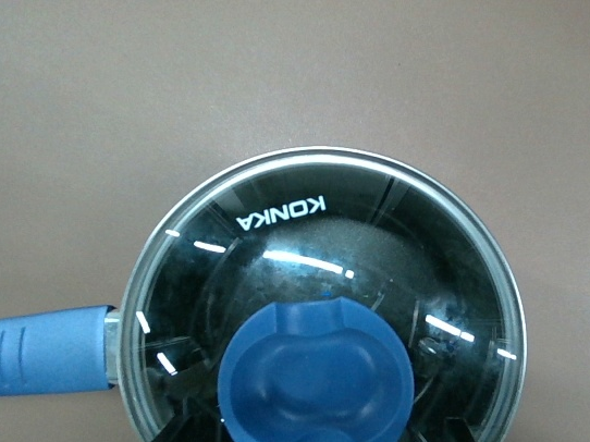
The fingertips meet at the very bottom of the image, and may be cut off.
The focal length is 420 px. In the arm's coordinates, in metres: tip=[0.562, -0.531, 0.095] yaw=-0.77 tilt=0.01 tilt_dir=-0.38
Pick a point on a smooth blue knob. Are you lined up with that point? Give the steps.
Smooth blue knob: pixel (316, 381)
Spot straight below the gripper: (320, 425)
Error right in the image ≈ 0.000 m
Error up in the image ≈ 0.025 m
Image right, in the arm's axes = (cos(yaw), sin(yaw)) = (cos(-0.77), sin(-0.77)) = (0.718, -0.696)
Image up, in the arm's axes = (-sin(yaw), cos(yaw)) = (0.696, 0.718)
Move = error right × image right + error up × image up = 0.000 × (0.718, -0.696) + 0.025 × (0.696, 0.718) = (0.017, 0.018) m
Target = tip + move = (0.562, -0.531) + (0.017, 0.018) = (0.579, -0.513) m
Distance to move = √(0.017² + 0.018²) = 0.025 m
Lined up (within 0.02 m)? 0.025 ≥ 0.02, so no
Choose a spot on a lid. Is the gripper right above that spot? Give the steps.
Lid: pixel (320, 228)
Spot straight below the gripper: (320, 425)
Error right in the image ≈ 0.001 m
Error up in the image ≈ 0.076 m
Image right, in the arm's axes = (cos(yaw), sin(yaw)) = (cos(-0.77), sin(-0.77)) = (0.718, -0.696)
Image up, in the arm's axes = (-sin(yaw), cos(yaw)) = (0.696, 0.718)
Move = error right × image right + error up × image up = 0.001 × (0.718, -0.696) + 0.076 × (0.696, 0.718) = (0.054, 0.054) m
Target = tip + move = (0.562, -0.531) + (0.054, 0.054) = (0.616, -0.477) m
Distance to move = √(0.054² + 0.054²) = 0.076 m
Lined up (within 0.02 m)? 0.076 ≥ 0.02, so no
